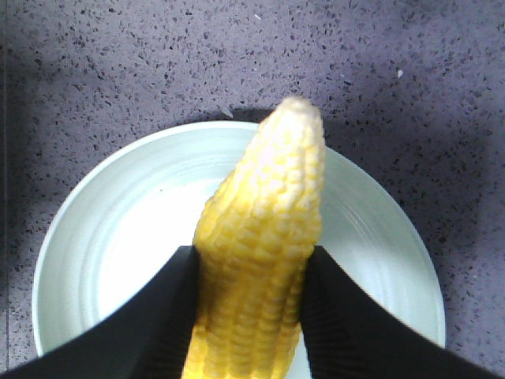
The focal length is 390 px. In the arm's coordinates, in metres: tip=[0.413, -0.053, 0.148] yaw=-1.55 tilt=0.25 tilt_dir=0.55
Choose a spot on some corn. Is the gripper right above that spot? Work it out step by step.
Corn: at (258, 228)
Spot straight below the gripper: (252, 275)
Offset right in the picture ≈ 0.003 m
Offset up in the picture ≈ 0.018 m
Picture right, in the arm's axes = (cos(yaw), sin(yaw)) = (cos(-1.55), sin(-1.55)) = (0.021, -1.000)
Picture up, in the arm's axes = (-sin(yaw), cos(yaw)) = (1.000, 0.021)
Move = offset right × picture right + offset up × picture up = 0.003 × (0.021, -1.000) + 0.018 × (1.000, 0.021) = (0.018, -0.003) m
Target = tip + move = (0.413, -0.053) + (0.018, -0.003) = (0.431, -0.056) m
Length of the move = √(0.018² + (-0.003)²) = 0.018 m
Lined up (within 0.02 m)? 0.018 < 0.02, so yes
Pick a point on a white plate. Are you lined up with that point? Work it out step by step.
White plate: at (136, 207)
Spot straight below the gripper: (252, 275)
Offset right in the picture ≈ -0.069 m
Offset up in the picture ≈ 0.000 m
Picture right, in the arm's axes = (cos(yaw), sin(yaw)) = (cos(-1.55), sin(-1.55)) = (0.021, -1.000)
Picture up, in the arm's axes = (-sin(yaw), cos(yaw)) = (1.000, 0.021)
Move = offset right × picture right + offset up × picture up = -0.069 × (0.021, -1.000) + 0.000 × (1.000, 0.021) = (-0.001, 0.069) m
Target = tip + move = (0.413, -0.053) + (-0.001, 0.069) = (0.412, 0.016) m
Length of the move = √((-0.001)² + 0.069²) = 0.069 m
Lined up (within 0.02 m)? 0.069 ≥ 0.02, so no
